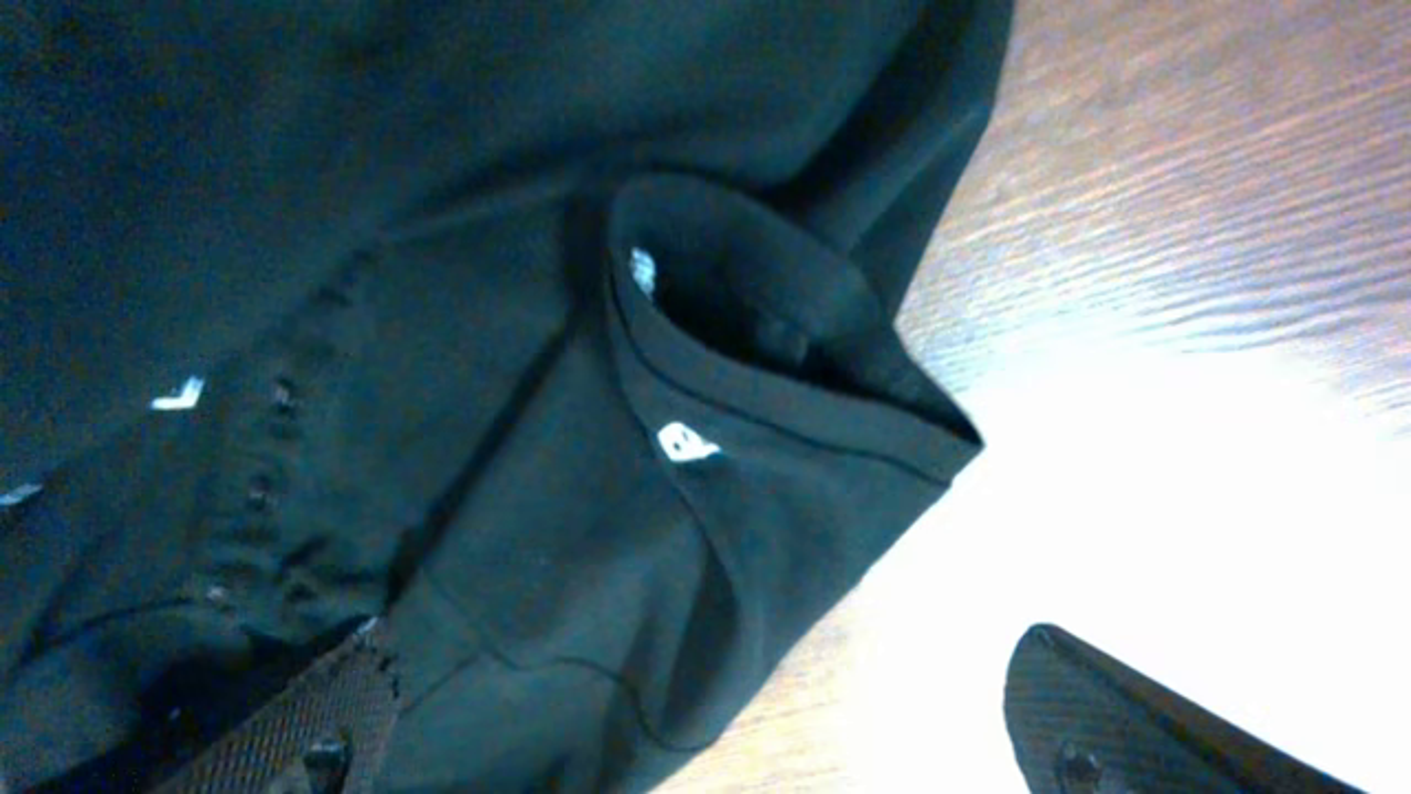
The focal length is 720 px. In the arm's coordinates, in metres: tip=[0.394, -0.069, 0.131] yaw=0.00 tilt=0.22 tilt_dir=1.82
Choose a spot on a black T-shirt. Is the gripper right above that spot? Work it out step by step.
Black T-shirt: pixel (492, 243)
Going straight down, the gripper lands at: (724, 425)
Gap right in the picture ≈ -0.072 m
Gap up in the picture ≈ 0.053 m
Picture right, in the arm's axes = (cos(yaw), sin(yaw)) = (cos(0.00), sin(0.00)) = (1.000, 0.000)
Picture up, in the arm's axes = (-sin(yaw), cos(yaw)) = (0.000, 1.000)
Move = gap right · picture right + gap up · picture up = -0.072 · (1.000, 0.000) + 0.053 · (0.000, 1.000) = (-0.072, 0.053) m
Goal = tip + move = (0.394, -0.069) + (-0.072, 0.053) = (0.322, -0.016) m
Distance to move = √((-0.072)² + 0.053²) = 0.089 m
Lined up (within 0.02 m)? 0.089 ≥ 0.02, so no
